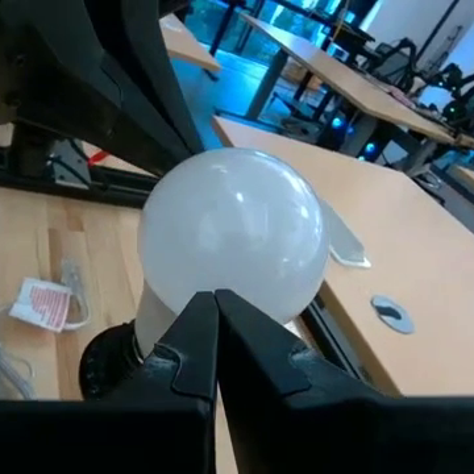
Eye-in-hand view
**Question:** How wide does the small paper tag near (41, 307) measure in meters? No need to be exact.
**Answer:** 0.05 metres

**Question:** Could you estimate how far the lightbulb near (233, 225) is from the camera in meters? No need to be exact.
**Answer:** 0.12 metres

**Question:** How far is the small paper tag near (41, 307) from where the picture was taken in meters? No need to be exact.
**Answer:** 0.42 metres

